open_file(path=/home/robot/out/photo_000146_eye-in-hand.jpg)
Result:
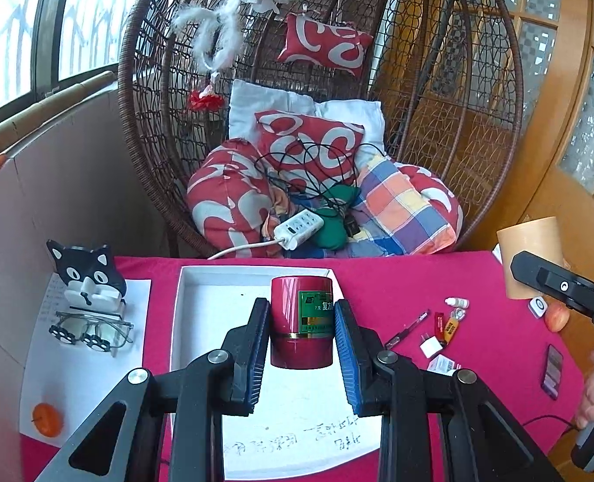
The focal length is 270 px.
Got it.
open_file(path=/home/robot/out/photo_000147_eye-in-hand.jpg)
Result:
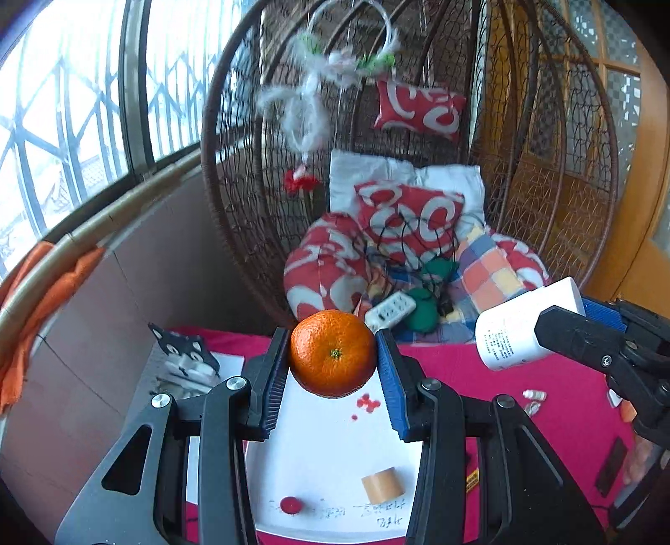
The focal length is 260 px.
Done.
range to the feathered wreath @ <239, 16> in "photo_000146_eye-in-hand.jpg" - 37.8 centimeters
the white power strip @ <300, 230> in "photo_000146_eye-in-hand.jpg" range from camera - 54.6 centimeters
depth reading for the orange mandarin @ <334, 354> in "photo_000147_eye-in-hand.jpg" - 9.9 centimeters
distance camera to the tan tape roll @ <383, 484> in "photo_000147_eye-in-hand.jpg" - 25.5 centimeters
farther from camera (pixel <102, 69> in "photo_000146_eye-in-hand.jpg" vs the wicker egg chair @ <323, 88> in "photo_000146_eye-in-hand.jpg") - The wicker egg chair @ <323, 88> in "photo_000146_eye-in-hand.jpg"
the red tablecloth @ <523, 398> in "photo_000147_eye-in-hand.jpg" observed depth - 37.6 centimeters
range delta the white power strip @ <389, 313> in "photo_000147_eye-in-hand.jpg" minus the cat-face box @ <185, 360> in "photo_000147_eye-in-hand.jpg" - 16.3 centimeters
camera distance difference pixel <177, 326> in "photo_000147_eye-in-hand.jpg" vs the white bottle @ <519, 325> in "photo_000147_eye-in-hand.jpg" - 41.7 centimeters
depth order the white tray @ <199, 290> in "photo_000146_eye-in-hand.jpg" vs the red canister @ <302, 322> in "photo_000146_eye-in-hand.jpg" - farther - The white tray
